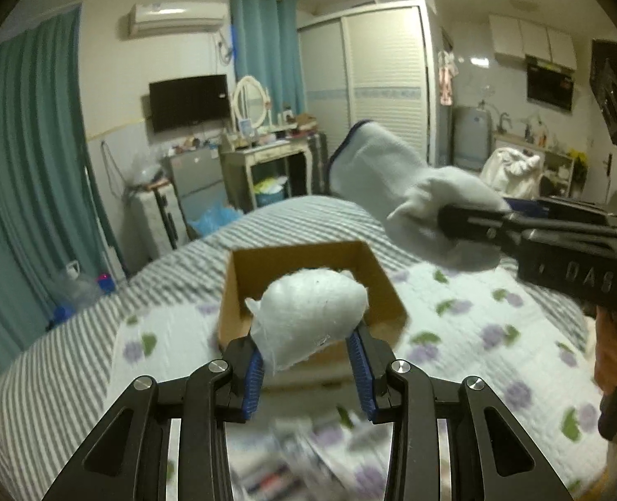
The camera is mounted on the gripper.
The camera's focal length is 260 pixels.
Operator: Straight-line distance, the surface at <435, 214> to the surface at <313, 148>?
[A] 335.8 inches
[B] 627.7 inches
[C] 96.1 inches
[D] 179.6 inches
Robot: C
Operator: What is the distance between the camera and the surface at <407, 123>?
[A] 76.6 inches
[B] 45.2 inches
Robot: A
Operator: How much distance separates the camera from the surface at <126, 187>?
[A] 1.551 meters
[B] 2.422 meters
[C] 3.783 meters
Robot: A
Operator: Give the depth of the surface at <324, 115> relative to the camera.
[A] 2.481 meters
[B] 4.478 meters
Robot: A
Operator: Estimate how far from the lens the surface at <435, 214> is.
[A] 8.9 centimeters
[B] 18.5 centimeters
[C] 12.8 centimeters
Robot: C
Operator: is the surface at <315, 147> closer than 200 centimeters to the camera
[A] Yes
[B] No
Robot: B
